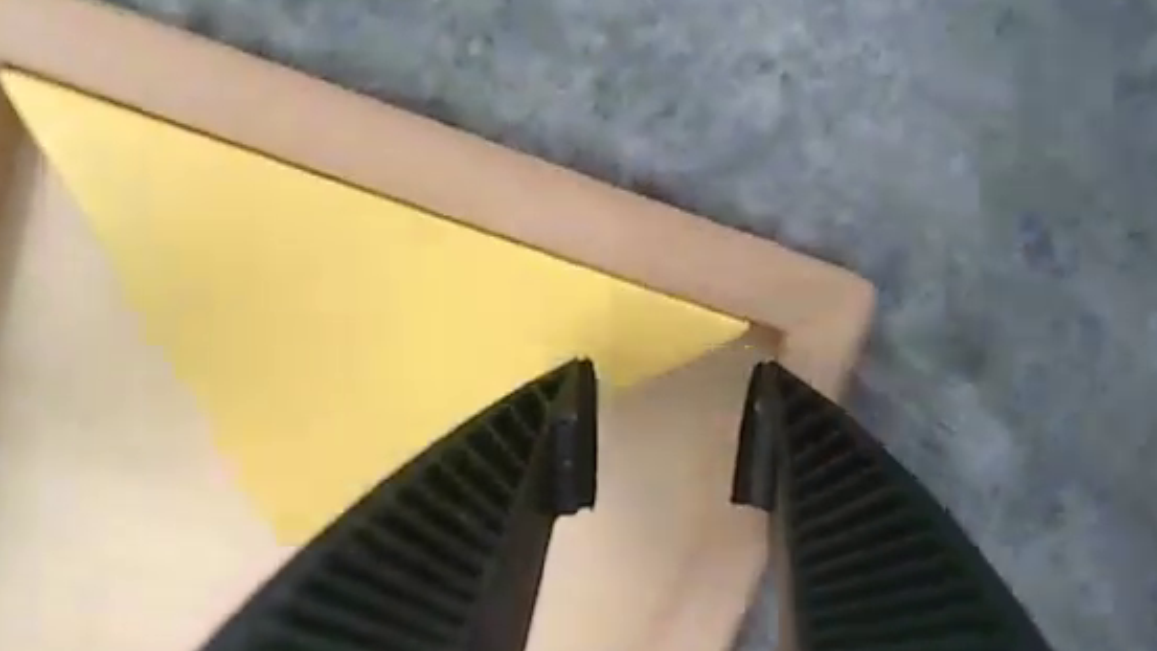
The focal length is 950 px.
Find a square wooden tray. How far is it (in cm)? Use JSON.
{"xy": [122, 539], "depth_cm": 13.8}
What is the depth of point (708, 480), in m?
0.141
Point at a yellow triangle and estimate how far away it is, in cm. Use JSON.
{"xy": [339, 323], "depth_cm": 12.8}
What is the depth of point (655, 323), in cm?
12.7
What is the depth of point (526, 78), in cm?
12.9
